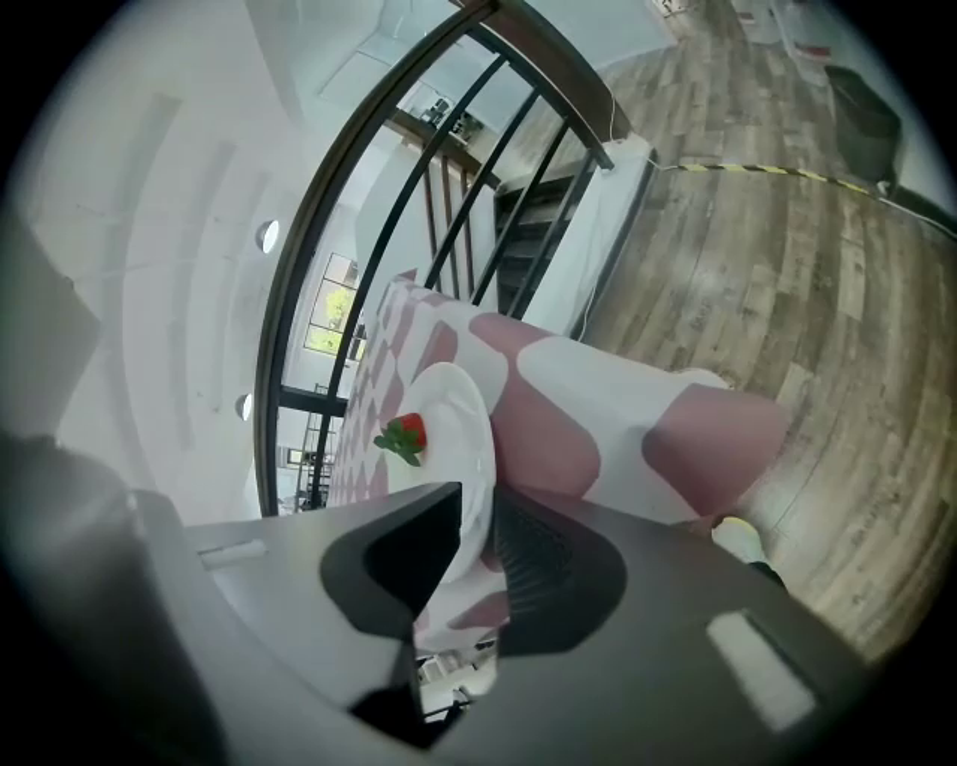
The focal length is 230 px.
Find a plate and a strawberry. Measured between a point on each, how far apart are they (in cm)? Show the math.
Plate: at (447, 421), depth ≈ 15.2 cm
Strawberry: at (405, 439), depth ≈ 16.0 cm
Gap across the image ≈ 3.6 cm
Depth gap = 16.0 − 15.2 = 0.8 cm
Distance = √(gap across the image² + depth gap²) = √(3.6² + 0.8²) = 3.7 cm
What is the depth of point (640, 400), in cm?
7.9
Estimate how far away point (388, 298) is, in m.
0.484
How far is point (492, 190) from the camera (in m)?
1.855
